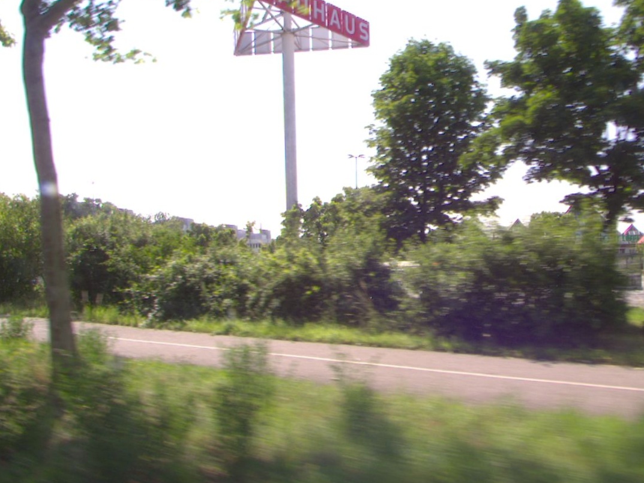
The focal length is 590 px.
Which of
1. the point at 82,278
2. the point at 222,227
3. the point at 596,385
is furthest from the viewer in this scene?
the point at 222,227

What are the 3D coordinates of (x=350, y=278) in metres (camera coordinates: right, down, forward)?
(0.74, 0.86, 14.44)

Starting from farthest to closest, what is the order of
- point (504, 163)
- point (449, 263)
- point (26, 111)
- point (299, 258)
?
1. point (299, 258)
2. point (504, 163)
3. point (449, 263)
4. point (26, 111)

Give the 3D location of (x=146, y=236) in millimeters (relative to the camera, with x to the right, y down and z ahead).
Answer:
(-6440, -126, 23386)

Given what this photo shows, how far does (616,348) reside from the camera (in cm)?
940

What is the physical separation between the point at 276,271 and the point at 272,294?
1049 mm

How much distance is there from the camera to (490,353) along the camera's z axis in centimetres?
1005

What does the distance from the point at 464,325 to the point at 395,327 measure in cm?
177

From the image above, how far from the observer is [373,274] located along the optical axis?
1468 centimetres

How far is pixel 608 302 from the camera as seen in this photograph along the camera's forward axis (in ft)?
32.3

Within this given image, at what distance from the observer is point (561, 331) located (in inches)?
403

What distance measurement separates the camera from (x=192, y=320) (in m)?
16.9

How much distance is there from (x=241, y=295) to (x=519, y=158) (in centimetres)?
849

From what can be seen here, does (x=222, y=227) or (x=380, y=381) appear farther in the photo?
(x=222, y=227)

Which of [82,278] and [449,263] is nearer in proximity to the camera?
[449,263]

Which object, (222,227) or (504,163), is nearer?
(504,163)

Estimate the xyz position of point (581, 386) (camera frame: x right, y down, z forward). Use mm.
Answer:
(3302, 1771, 7047)

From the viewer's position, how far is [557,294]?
1002cm

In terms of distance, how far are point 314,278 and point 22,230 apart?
1812cm

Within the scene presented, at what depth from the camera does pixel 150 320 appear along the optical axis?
1744 cm

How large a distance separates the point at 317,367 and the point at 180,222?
1661 cm

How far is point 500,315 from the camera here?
426 inches

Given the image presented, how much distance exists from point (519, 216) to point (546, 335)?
2760 millimetres
